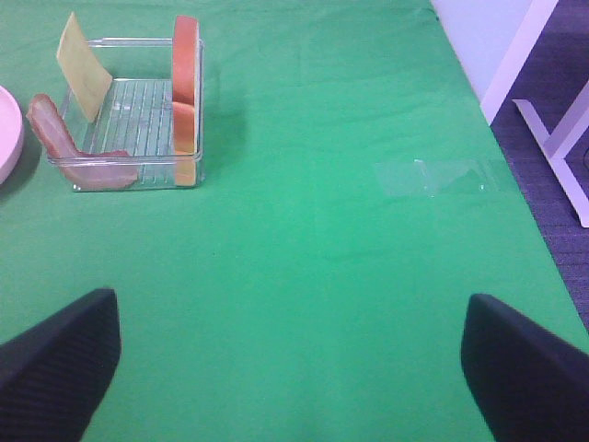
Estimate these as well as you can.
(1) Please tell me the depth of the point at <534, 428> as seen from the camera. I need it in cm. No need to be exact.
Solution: 9 cm
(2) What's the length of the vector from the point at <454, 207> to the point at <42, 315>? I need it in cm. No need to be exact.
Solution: 37 cm
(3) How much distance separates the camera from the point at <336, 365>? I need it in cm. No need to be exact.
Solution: 35 cm
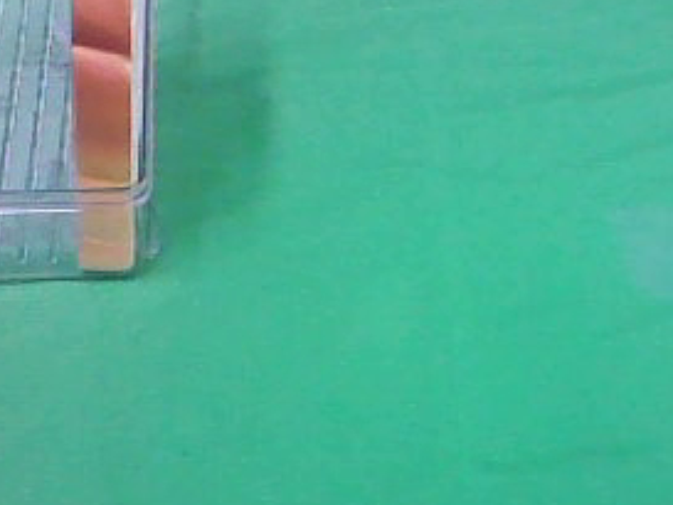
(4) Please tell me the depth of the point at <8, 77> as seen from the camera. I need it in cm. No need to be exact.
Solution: 52 cm
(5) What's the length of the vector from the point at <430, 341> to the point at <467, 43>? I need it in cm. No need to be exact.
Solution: 17 cm
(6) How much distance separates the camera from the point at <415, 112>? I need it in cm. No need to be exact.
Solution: 52 cm
